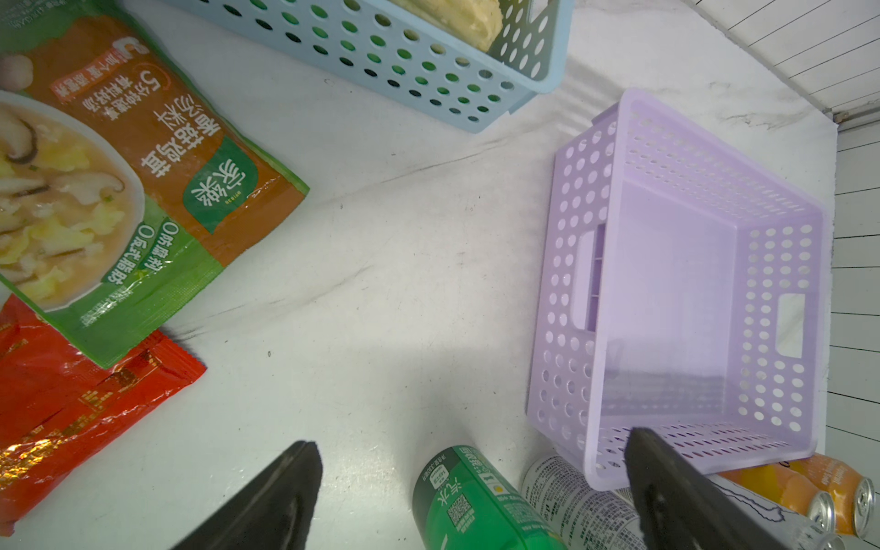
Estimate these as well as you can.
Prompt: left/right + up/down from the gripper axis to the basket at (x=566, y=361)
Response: Right: 0.081m, then down: 0.066m.

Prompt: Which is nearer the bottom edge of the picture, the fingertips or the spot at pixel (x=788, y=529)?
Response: The spot at pixel (x=788, y=529).

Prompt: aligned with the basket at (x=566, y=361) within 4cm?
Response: No.

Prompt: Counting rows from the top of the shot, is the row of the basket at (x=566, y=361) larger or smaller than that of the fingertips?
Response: Smaller.

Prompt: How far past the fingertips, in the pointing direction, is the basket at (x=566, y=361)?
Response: Around 0.114m.

